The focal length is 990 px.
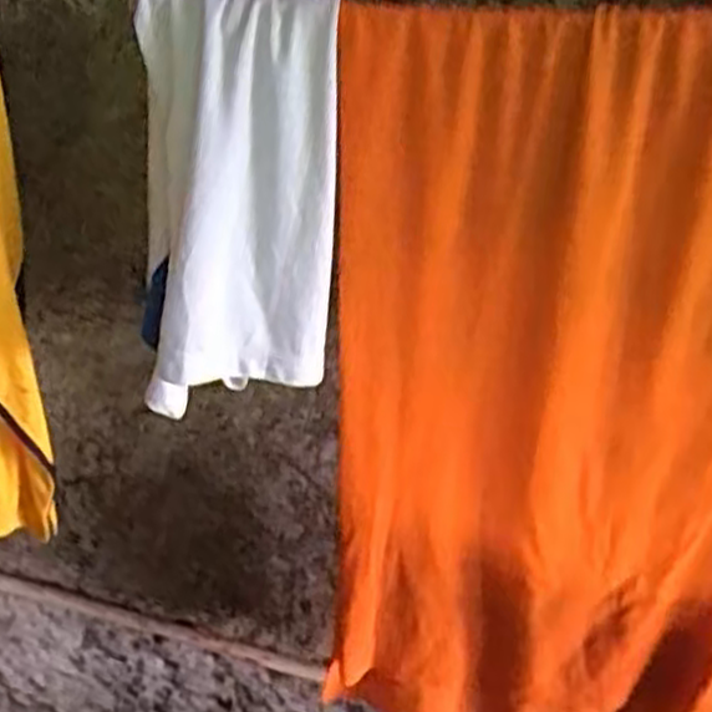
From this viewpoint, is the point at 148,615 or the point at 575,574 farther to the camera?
the point at 148,615

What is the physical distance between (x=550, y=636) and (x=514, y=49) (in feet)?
1.935

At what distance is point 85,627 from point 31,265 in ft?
1.766

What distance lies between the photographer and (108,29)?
858 mm

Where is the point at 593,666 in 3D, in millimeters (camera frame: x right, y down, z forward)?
(233, 307, 1013)

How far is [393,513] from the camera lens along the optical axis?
97.8cm

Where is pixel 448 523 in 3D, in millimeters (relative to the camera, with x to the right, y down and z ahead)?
(88, 160, 967)

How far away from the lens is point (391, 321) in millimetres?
905

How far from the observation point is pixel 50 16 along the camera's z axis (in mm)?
890

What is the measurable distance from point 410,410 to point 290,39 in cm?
36.3

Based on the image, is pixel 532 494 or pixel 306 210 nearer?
pixel 306 210

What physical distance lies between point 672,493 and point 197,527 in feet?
1.935

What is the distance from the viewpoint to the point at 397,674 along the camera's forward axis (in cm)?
109.4

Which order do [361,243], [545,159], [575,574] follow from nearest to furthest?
[545,159]
[361,243]
[575,574]

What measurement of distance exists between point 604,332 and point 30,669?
3.235 ft

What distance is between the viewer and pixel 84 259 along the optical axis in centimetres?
104.7

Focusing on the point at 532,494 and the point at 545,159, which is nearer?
the point at 545,159

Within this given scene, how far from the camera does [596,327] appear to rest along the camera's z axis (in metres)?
0.858

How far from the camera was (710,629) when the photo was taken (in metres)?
0.960

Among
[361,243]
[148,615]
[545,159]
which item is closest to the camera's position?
[545,159]

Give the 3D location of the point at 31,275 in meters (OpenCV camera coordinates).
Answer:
(-0.357, -0.088, 1.068)

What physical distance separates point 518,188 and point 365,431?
0.950 ft

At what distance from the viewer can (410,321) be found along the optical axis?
2.953 ft
